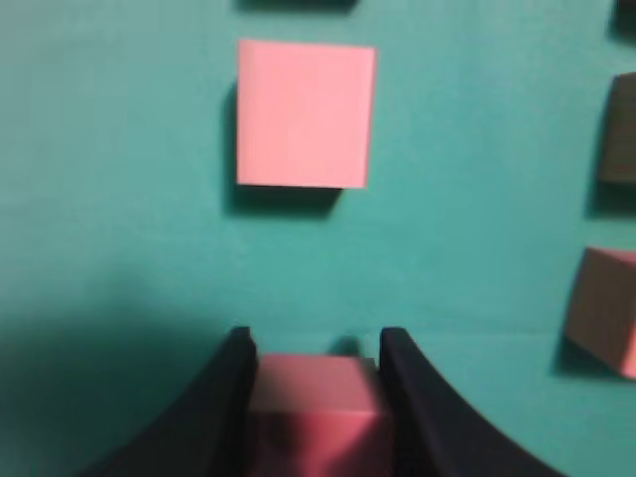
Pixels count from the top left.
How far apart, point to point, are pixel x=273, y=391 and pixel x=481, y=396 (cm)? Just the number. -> 10.0
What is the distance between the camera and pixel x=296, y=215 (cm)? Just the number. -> 15.5
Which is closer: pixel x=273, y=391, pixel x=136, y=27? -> pixel x=273, y=391
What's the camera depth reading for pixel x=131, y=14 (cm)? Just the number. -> 13.9
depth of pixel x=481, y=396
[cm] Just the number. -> 17.4
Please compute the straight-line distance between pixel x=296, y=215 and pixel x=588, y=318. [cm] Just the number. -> 9.9
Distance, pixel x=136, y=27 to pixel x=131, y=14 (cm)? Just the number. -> 0.4
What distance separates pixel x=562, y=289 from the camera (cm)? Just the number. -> 16.7
